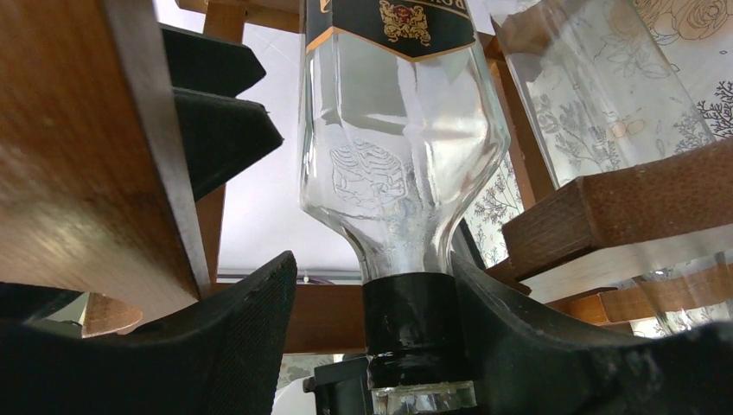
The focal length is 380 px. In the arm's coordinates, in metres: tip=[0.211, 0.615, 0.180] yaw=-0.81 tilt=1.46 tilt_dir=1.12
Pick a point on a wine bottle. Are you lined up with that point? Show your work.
Wine bottle: at (405, 136)
Spot straight below the gripper: (669, 276)
Offset right in the picture ≈ 0.050 m (measured parallel to the ground, though from here the point appears left of the landing spot)
Offset up in the picture ≈ 0.027 m
Picture right, in the arm's axes = (cos(yaw), sin(yaw)) = (cos(-0.81), sin(-0.81)) = (0.689, -0.724)
Picture up, in the arm's axes = (-sin(yaw), cos(yaw)) = (0.724, 0.689)
Move = offset right * picture right + offset up * picture up = 0.050 * (0.689, -0.724) + 0.027 * (0.724, 0.689) = (0.054, -0.018) m
New position = tip + move = (0.211, 0.615) + (0.054, -0.018) = (0.265, 0.597) m
Length of the move = sqrt(0.054^2 + (-0.018)^2) = 0.057 m
Lined up (within 0.02 m)? 0.057 >= 0.02, so no
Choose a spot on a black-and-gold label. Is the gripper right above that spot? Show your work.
Black-and-gold label: at (418, 28)
Spot straight below the gripper: (669, 276)
Offset right in the picture ≈ 0.054 m (measured parallel to the ground, though from here the point appears left of the landing spot)
Offset up in the picture ≈ 0.066 m
Picture right, in the arm's axes = (cos(yaw), sin(yaw)) = (cos(-0.81), sin(-0.81)) = (0.689, -0.724)
Picture up, in the arm's axes = (-sin(yaw), cos(yaw)) = (0.724, 0.689)
Move = offset right * picture right + offset up * picture up = 0.054 * (0.689, -0.724) + 0.066 * (0.724, 0.689) = (0.085, 0.006) m
New position = tip + move = (0.211, 0.615) + (0.085, 0.006) = (0.296, 0.621) m
Length of the move = sqrt(0.085^2 + 0.006^2) = 0.085 m
Lined up (within 0.02 m)? 0.085 >= 0.02, so no
